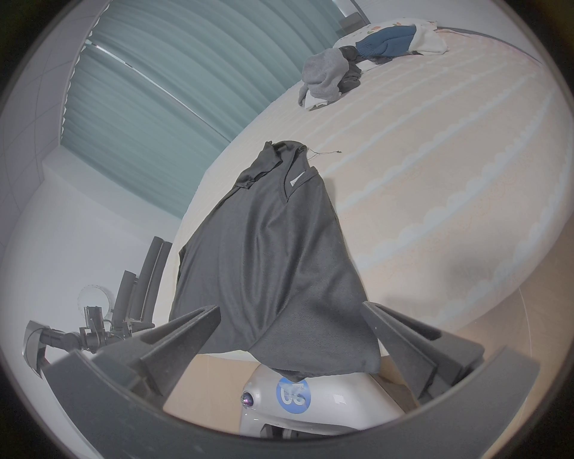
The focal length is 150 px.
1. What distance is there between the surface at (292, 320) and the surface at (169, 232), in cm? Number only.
270.9
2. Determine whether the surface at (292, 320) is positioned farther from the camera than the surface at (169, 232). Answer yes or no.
No
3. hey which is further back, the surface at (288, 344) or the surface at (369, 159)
surface at (369, 159)
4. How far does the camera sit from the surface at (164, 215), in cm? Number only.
211.3
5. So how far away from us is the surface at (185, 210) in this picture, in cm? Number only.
220.5
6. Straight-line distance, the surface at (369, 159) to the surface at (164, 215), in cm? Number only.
284.9
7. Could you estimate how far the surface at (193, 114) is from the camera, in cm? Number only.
117.7
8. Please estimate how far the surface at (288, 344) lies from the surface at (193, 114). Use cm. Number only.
189.0
